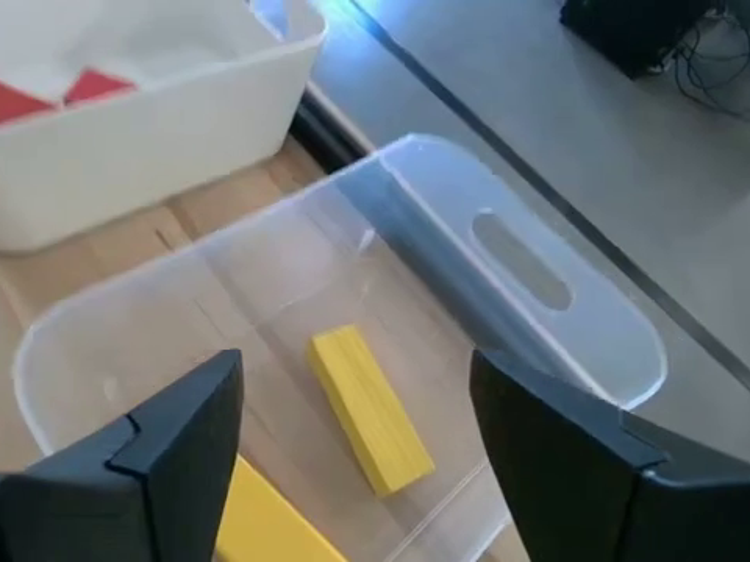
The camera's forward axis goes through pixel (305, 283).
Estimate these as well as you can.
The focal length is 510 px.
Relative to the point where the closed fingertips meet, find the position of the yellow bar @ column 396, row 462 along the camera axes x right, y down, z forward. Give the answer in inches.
[1.0, 2.2, 3.9]
